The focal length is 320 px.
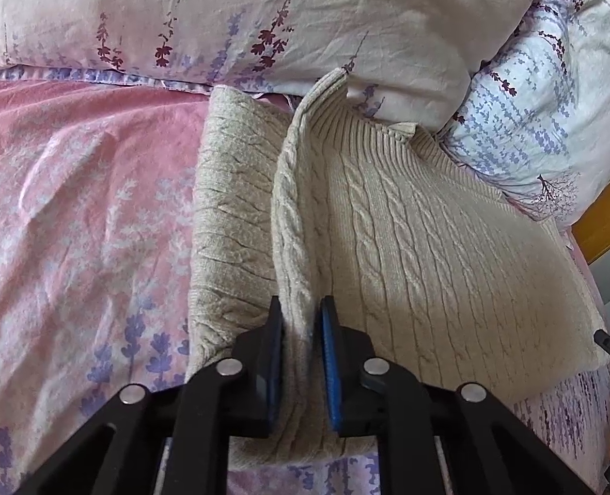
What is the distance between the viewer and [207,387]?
0.069m

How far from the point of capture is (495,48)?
233 mm

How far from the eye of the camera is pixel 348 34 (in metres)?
0.173

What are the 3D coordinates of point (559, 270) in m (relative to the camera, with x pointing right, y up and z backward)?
(0.342, -0.036, -0.326)

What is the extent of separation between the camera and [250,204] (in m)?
0.145

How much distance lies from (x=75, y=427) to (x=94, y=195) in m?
0.110

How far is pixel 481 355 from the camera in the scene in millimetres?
173

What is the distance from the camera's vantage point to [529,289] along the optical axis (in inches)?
10.01

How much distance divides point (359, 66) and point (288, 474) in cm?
24.5

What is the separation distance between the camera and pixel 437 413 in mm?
67

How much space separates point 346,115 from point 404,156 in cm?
6.1

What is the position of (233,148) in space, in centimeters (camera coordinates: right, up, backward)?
(-3.7, 5.1, -15.6)

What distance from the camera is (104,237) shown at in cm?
12.7

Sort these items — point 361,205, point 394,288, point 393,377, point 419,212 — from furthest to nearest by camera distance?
point 419,212 → point 361,205 → point 394,288 → point 393,377

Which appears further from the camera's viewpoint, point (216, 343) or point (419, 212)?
point (419, 212)

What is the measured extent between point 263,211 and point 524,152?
33.1 centimetres

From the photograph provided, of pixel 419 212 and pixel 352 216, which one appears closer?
pixel 352 216

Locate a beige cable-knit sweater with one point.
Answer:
[409, 254]
